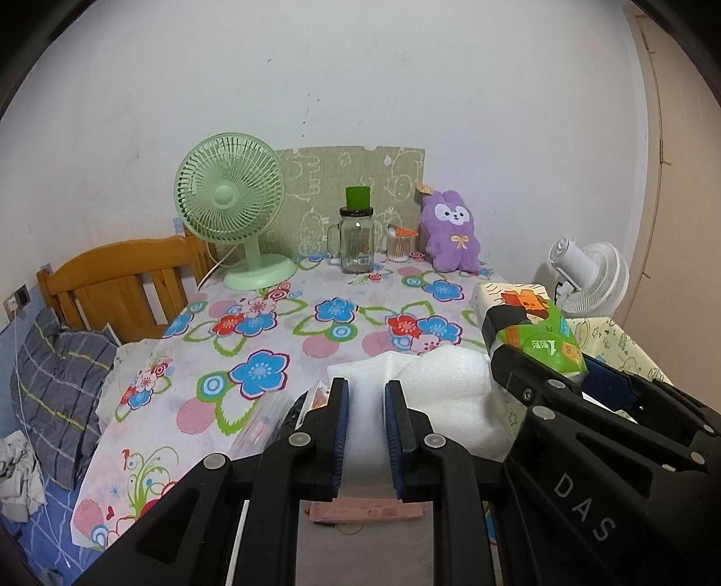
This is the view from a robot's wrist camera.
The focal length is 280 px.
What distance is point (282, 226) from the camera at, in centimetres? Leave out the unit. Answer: 68.0
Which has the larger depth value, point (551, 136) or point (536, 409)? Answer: point (551, 136)
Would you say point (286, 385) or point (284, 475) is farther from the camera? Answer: point (286, 385)
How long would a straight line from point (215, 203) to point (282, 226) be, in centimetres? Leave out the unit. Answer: 27.6
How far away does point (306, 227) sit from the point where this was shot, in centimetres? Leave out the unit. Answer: 68.9
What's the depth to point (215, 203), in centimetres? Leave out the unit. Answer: 41.1
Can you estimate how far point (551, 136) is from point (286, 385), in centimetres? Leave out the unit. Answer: 96.6
